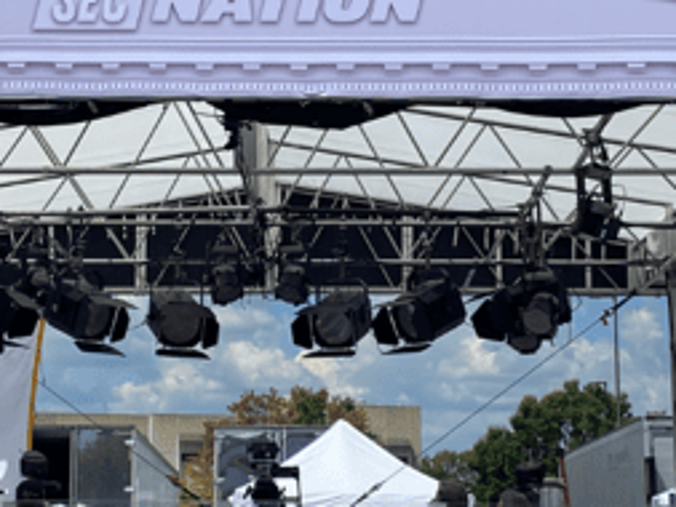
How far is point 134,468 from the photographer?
2209 cm

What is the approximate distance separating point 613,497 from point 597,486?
1285 mm

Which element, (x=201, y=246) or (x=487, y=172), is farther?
(x=201, y=246)

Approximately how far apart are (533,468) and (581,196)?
109 inches

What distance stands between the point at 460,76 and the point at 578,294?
10016 millimetres

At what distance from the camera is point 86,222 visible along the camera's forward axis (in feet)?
54.3

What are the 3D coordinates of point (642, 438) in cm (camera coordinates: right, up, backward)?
(380, -233, -1863)

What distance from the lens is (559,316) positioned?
14819 millimetres

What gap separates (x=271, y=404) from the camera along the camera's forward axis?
186ft

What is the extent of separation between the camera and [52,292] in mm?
15868

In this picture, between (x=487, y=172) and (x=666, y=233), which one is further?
(x=666, y=233)

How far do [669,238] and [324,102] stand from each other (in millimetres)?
8288

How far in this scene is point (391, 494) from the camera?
23.2 meters

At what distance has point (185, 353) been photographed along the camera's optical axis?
16.6 metres

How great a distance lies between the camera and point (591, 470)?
2225cm

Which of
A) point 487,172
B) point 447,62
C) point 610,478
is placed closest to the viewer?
point 447,62

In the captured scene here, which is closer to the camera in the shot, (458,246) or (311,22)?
(311,22)

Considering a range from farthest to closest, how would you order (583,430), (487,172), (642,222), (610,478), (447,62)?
(583,430)
(610,478)
(642,222)
(487,172)
(447,62)

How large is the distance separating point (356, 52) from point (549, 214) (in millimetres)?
9291

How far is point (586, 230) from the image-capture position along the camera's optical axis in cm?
1326

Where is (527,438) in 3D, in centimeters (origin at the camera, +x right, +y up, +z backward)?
(599, -589, -4698)

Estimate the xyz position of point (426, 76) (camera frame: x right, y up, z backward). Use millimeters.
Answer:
(569, 1154, -9698)

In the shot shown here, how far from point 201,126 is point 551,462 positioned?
33713 mm
